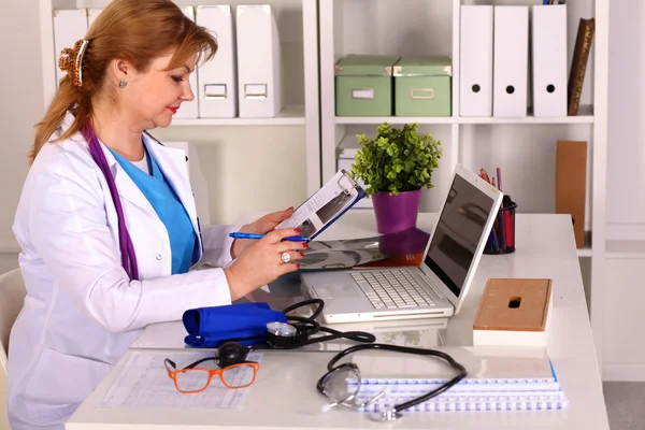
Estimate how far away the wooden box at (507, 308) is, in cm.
150.9
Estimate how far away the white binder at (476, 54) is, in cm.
295.5
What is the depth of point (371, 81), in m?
3.016
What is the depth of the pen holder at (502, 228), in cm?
207.0
